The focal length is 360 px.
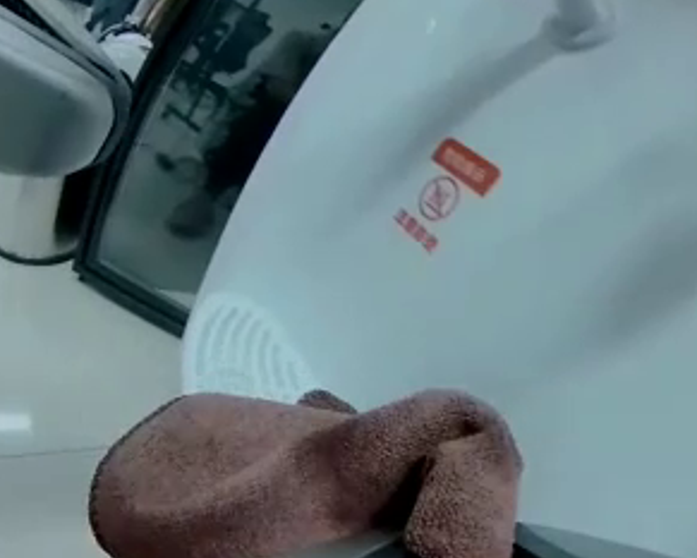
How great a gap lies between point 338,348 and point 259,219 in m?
0.077

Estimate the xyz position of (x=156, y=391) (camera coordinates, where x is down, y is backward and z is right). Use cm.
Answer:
(19.6, -67.2, -37.1)

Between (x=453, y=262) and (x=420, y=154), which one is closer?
(x=453, y=262)

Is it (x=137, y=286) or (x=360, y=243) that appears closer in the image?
(x=360, y=243)

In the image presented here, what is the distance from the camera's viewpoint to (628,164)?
92 mm

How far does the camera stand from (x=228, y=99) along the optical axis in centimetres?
65.6

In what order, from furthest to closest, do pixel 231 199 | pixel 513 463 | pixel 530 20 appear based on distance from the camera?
1. pixel 231 199
2. pixel 530 20
3. pixel 513 463

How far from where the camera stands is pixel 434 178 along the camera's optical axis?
147 mm

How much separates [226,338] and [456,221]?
0.117 m

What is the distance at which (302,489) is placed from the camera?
102 millimetres

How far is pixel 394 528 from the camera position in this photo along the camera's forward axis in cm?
8.9

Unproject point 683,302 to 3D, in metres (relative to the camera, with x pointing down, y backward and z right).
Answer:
(0.003, -0.073, 0.092)

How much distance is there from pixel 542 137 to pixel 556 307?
0.208 feet

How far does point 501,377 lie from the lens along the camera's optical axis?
110 millimetres

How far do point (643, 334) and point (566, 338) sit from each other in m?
0.024

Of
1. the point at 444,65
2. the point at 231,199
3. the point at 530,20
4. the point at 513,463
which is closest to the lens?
the point at 513,463

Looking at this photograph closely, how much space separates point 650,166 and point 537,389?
0.082 metres

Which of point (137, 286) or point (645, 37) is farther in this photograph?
point (137, 286)

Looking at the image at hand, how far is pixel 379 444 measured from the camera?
0.099 meters

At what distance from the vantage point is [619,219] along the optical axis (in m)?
0.092

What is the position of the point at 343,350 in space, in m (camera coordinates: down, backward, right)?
(0.032, -0.167, -0.003)

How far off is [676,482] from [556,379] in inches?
1.92

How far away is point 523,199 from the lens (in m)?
0.117
